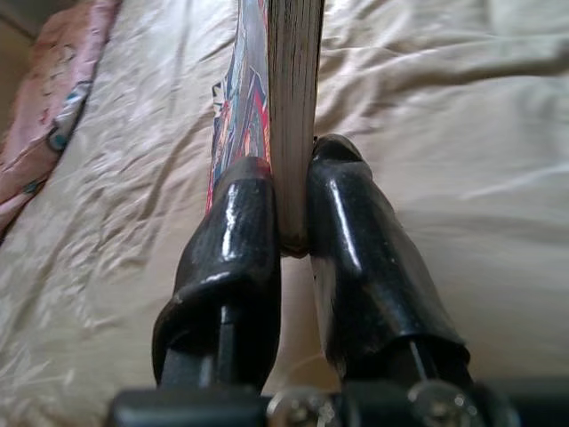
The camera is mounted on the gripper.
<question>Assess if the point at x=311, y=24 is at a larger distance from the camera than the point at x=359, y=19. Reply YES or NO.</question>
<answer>NO</answer>
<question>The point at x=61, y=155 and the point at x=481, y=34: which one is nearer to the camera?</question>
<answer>The point at x=481, y=34</answer>
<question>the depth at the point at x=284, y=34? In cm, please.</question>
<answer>7.2cm</answer>
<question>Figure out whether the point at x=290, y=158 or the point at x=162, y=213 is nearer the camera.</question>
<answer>The point at x=290, y=158</answer>
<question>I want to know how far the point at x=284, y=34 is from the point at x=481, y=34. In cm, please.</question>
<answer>27.2cm</answer>
